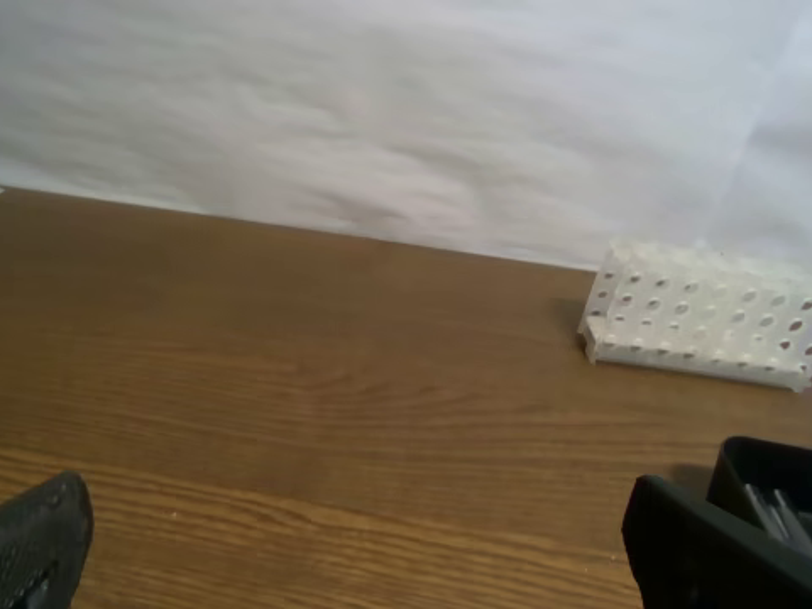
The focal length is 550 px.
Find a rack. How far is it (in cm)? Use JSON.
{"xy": [718, 317], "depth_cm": 43.2}
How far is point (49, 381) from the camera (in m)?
0.37
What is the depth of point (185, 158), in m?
0.62
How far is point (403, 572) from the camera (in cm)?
27.6
